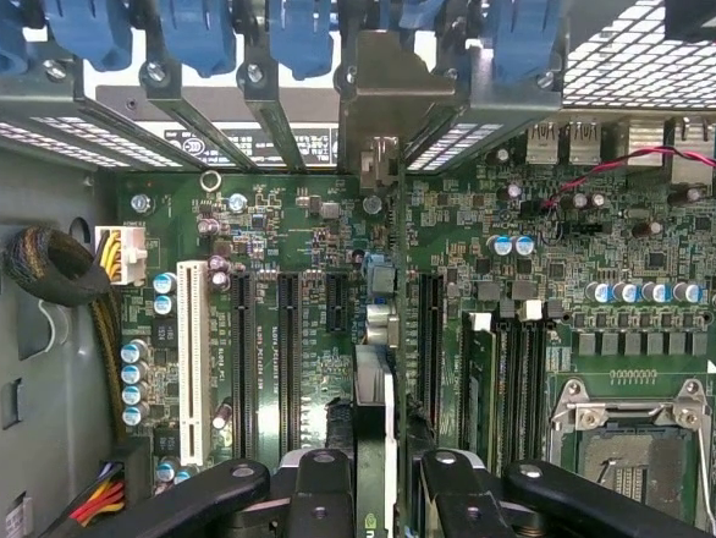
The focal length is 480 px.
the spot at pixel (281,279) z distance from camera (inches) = 8.3
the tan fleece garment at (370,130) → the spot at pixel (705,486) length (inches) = can't see any tan fleece garment
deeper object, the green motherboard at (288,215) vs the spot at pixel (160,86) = green motherboard at (288,215)
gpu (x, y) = (375,435)
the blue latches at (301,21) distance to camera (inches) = 3.4
